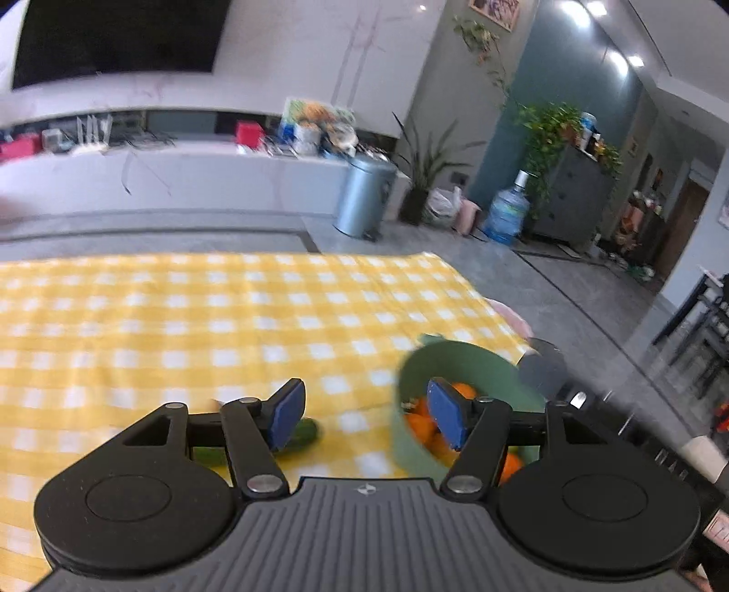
Q: Find the depth of the green bowl located at (x=456, y=360).
A: The depth is 38.9 centimetres.
Q: What's the length of the vector from the dark green fruit located at (x=304, y=435) to the yellow checked tablecloth located at (x=182, y=319)?
A: Roughly 22.4 centimetres in a straight line.
Q: Please give distance of point (x=368, y=109) from the green bowl located at (x=456, y=360).
A: They're about 181.2 centimetres apart.
Q: Give me the range from the camera to the yellow checked tablecloth located at (x=182, y=319).
A: Roughly 38.6 centimetres.
Q: How far is the dark green fruit located at (x=304, y=435) from where the picture was taken?
A: 28.9 centimetres.
Q: Compared to point (x=368, y=109), how much farther from the lens is point (x=516, y=196)?
A: About 46.2 centimetres.
Q: Compute the norm of the vector from point (x=592, y=253) to point (x=516, y=196).
A: Around 178.6 centimetres.
